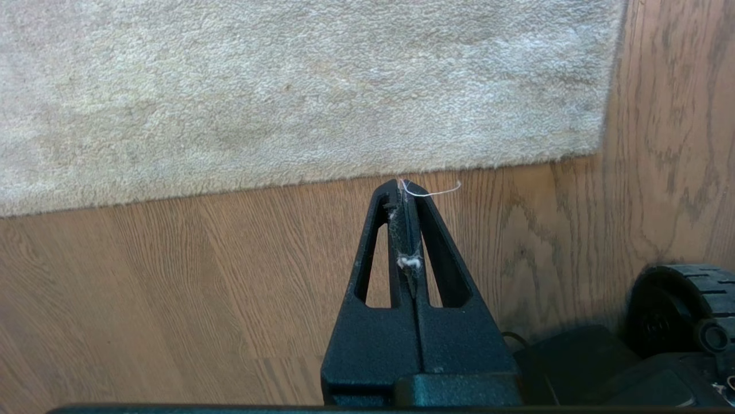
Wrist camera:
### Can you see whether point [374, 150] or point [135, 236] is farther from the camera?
point [135, 236]

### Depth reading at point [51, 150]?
about 0.456m

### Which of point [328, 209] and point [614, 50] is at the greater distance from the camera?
point [328, 209]

